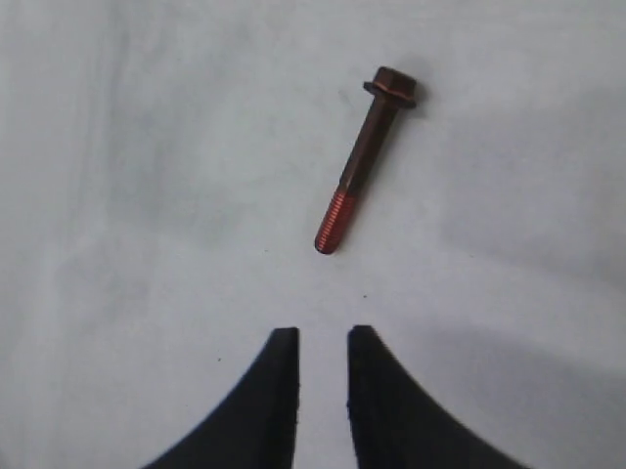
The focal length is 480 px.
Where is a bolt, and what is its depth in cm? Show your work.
Position in the image: (362, 161)
Edge pixels: (347, 231), (397, 72)
Size in the image = √((397 - 347)² + (231 - 72)²) = 167 px
True size ≈ 6.3 cm
Distance = focal length · true size / size in the image = 480 · 6.3 / 167 = 18.1 cm
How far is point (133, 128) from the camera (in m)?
0.233
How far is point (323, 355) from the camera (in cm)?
20.1
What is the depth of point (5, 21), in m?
0.266
